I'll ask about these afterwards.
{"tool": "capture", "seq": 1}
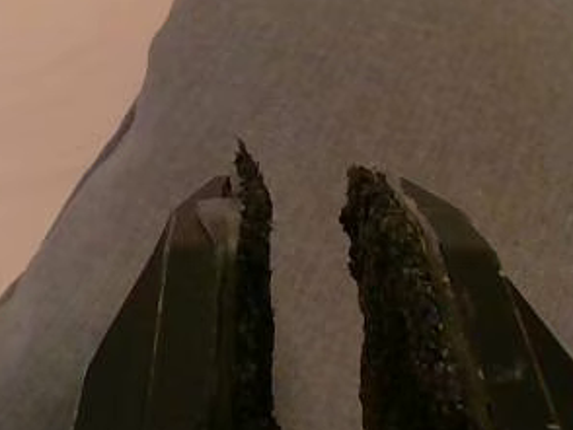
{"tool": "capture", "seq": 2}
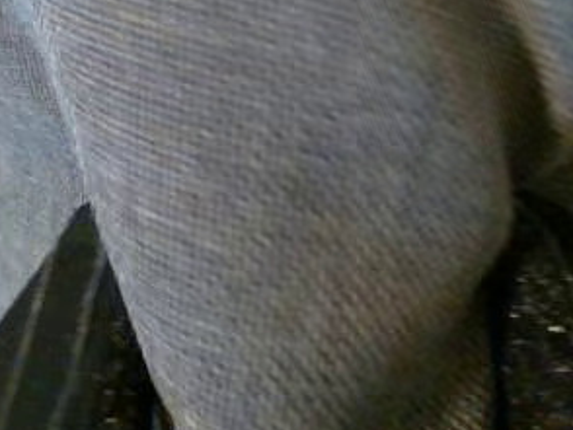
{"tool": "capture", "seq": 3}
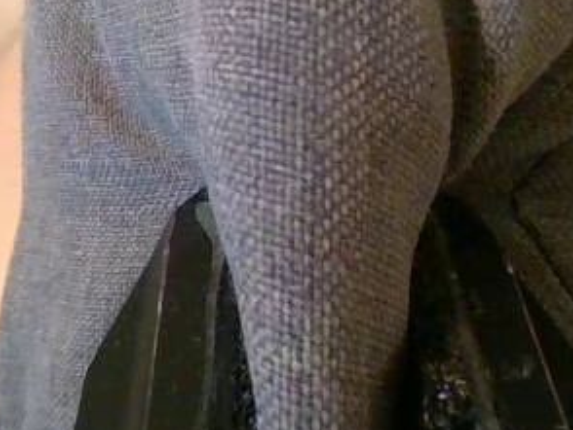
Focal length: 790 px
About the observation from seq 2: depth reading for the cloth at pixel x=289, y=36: 6.0 centimeters.
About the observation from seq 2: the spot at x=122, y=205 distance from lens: 6.7 centimeters.
